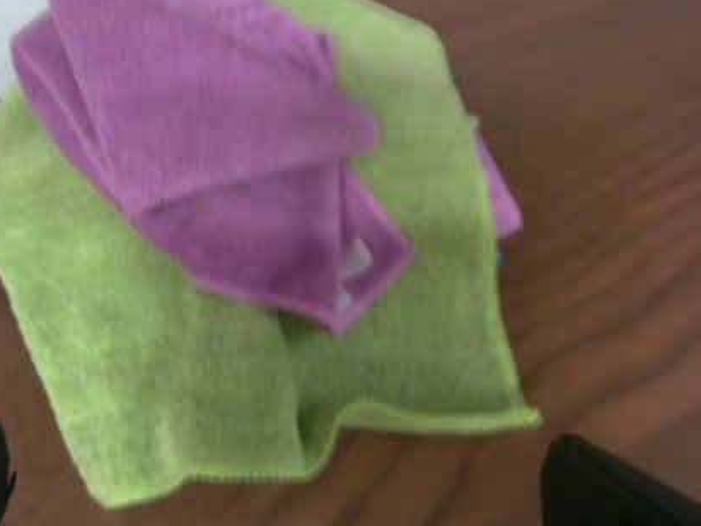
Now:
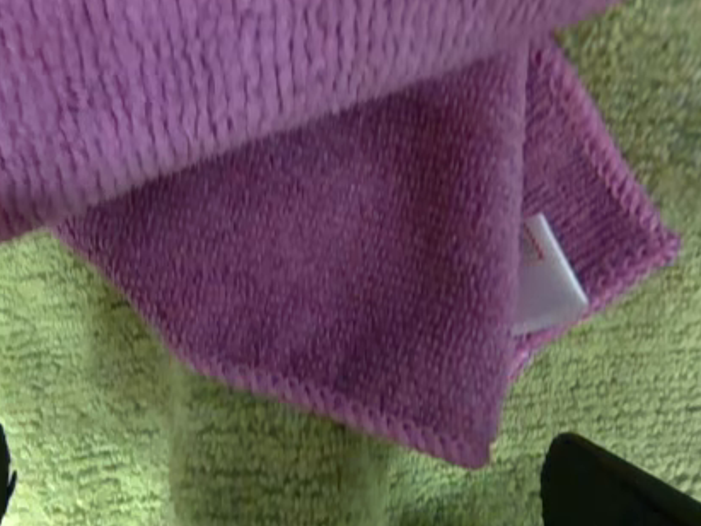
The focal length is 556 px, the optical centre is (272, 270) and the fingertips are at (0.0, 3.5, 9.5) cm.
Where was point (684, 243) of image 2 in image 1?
[424, 258]
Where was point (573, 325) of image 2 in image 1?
[382, 295]
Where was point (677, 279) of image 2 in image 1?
[427, 277]
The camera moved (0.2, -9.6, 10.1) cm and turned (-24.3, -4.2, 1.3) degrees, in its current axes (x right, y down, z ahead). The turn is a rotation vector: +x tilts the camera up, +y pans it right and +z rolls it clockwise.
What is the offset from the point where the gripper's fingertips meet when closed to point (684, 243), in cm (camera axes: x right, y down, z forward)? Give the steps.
Same point in image 1: (424, 258)
Lens distortion: small
Corrected for the turn = (424, 258) rotated by (24.3, 4.2, -1.3) degrees = (486, -4)
Shift in y = -4 - 243 = -247 px
Pixels from centre = -4 - 270 = -274 px
Depth = (focal length * move down - pixels from centre * move ahead) / shift = (556 * (-9.6) - (-274) * 10.1) / (-247) = (-5337.6 - (-2767.4)) / (-247) = -2570.2 / (-247) = 10.4 cm
Right of the camera = (x - centre x) * depth / focal length = (684 - 272) * 10.4 / 556 = 7.7 cm
Down from the camera = (y - centre y) * depth / focal length = (243 - 270) * 10.4 / 556 = -0.5 cm
Offset = (right, down, depth) - fingertips = (7.7, -0.5, 10.4) - (0.0, 3.5, 9.5) = (7.7, -4.0, 0.9) cm
Between the fingers? no
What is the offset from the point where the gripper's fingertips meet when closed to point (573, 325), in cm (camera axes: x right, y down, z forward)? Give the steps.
Same point in image 1: (382, 295)
Lens distortion: small
Corrected for the turn = (382, 295) rotated by (24.3, 4.2, -1.3) degrees = (434, 43)
Shift in y = 43 - 325 = -282 px
Pixels from centre = 43 - 270 = -227 px
Depth = (focal length * move down - pixels from centre * move ahead) / shift = (556 * (-9.6) - (-227) * 10.1) / (-282) = (-5337.6 - (-2292.7)) / (-282) = -3044.9 / (-282) = 10.8 cm
Right of the camera = (x - centre x) * depth / focal length = (573 - 272) * 10.8 / 556 = 5.8 cm
Down from the camera = (y - centre y) * depth / focal length = (325 - 270) * 10.8 / 556 = 1.1 cm
Offset = (right, down, depth) - fingertips = (5.8, 1.1, 10.8) - (0.0, 3.5, 9.5) = (5.8, -2.4, 1.3) cm
Between the fingers? no
